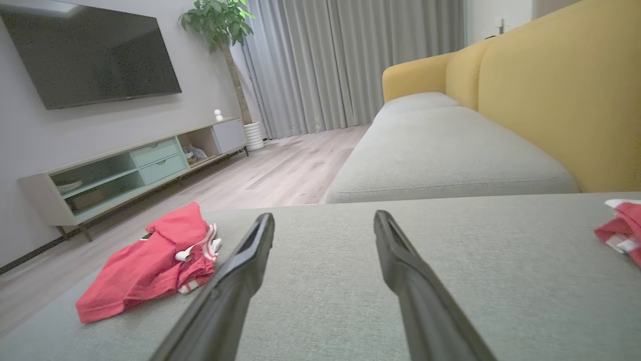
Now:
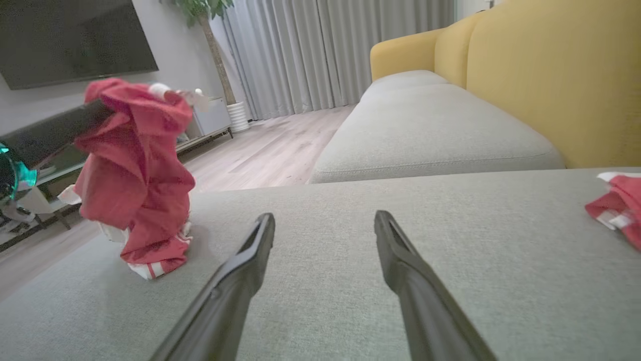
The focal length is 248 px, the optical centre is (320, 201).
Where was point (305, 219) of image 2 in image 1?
[328, 238]
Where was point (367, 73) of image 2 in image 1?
[379, 94]
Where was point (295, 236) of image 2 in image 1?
[320, 254]
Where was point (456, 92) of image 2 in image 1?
[468, 114]
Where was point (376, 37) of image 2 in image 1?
[388, 60]
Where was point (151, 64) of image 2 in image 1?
[175, 87]
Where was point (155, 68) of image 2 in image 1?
[178, 90]
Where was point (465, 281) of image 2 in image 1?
[482, 298]
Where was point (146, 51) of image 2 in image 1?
[171, 75]
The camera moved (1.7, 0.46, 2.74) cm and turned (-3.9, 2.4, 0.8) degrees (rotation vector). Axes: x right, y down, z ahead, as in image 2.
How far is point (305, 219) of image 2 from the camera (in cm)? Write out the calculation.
Same point in image 1: (328, 238)
Lens distortion: small
Corrected for the turn = (328, 238) rotated by (3.9, -2.4, -0.8) degrees = (318, 221)
Disparity in x = 318 − 305 = 13 px
Pixels from centre = 318 − 320 = -2 px
Depth = (focal length × move right − pixels from centre × move ahead) ÷ disparity = (248 × 1.7 − (-2) × 2.74) ÷ 13 = (421.6 − (-5.48)) ÷ 13 = 427.08 ÷ 13 = 32.9 cm
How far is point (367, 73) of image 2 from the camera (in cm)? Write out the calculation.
Same point in image 1: (379, 94)
Lens distortion: small
Corrected for the turn = (379, 94) rotated by (3.9, -2.4, -0.8) degrees = (368, 74)
Disparity in x = 368 − 367 = 1 px, too small to triangulate
Estimated depth ≈ 326.7 cm
